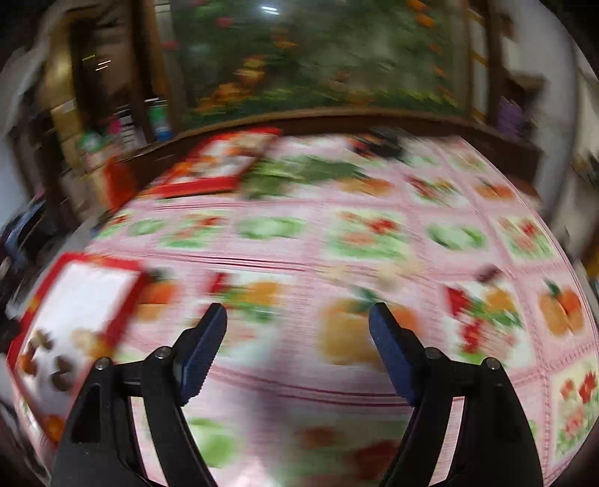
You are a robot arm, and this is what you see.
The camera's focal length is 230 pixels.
**Question:** Not the pixel distance, the real one: how far is the spot at pixel (196, 290) from the spot at pixel (248, 222)? Round it.
**Answer:** 0.11 meters

**Question:** Next: the spot at pixel (277, 270) or the spot at pixel (254, 93), which is closer to the camera?
**Answer:** the spot at pixel (277, 270)

**Question:** Say the depth of the spot at pixel (196, 290). Round it.
**Answer:** 0.21 meters

**Question:** Tell me the distance from the viewpoint to the spot at pixel (381, 338). Round it.
**Answer:** 0.09 meters

